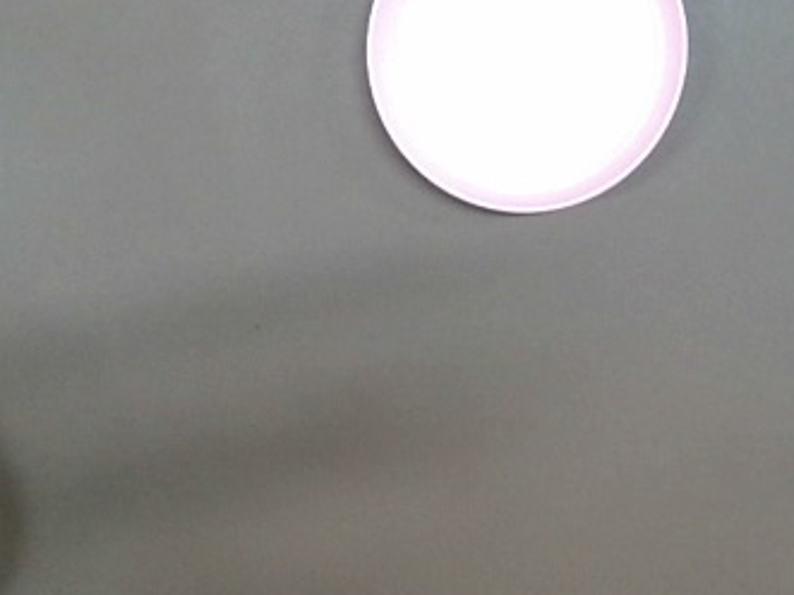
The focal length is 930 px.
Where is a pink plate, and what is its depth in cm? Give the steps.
Location: (526, 51)
Opposite edges: (368, 49), (687, 49)
Span in pixels = 687 - 368 = 319 px
Actual span ≈ 19.7 cm
Distance = focal length * actual span / span in pixels = 930 * 19.7 / 319 = 57.4 cm
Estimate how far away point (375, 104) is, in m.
0.579
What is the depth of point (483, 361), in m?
0.629
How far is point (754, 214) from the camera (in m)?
0.608
